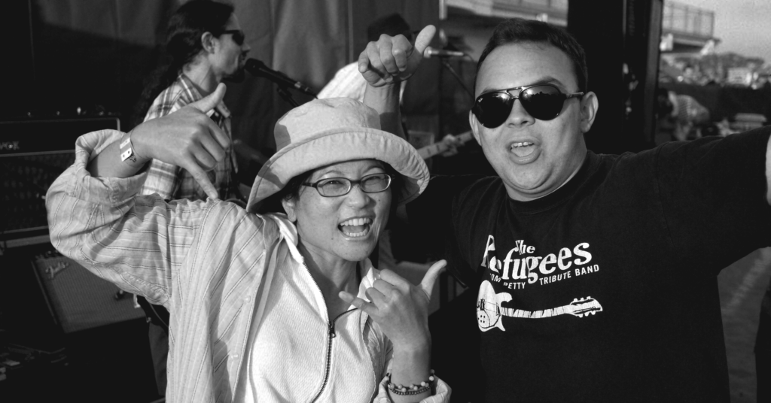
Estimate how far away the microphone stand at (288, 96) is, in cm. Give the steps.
Edges: (278, 84), (294, 107)
Real size ≈ 18.9 cm
Size in the image = √((294 - 278)² + (107 - 84)²) = 28 px
Focal length ≈ 580 px
Distance = focal length × real size / size in the image = 580 × 18.9 / 28 = 391.5 cm
